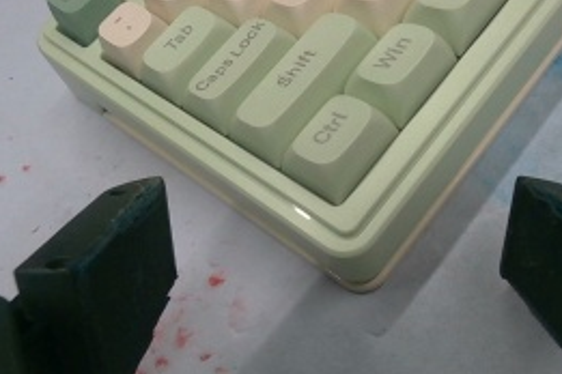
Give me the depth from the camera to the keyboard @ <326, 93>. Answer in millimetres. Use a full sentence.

The distance between the lens and the keyboard @ <326, 93> is 111 millimetres.

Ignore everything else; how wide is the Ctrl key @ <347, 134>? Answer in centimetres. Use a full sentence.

The Ctrl key @ <347, 134> is roughly 2.1 centimetres across.

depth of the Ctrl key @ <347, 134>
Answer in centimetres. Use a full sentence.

The Ctrl key @ <347, 134> lies at roughly 10.1 centimetres from the camera.

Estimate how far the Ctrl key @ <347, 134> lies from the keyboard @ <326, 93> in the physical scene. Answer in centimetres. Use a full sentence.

From the keyboard @ <326, 93> to the Ctrl key @ <347, 134> it is 1.7 centimetres.

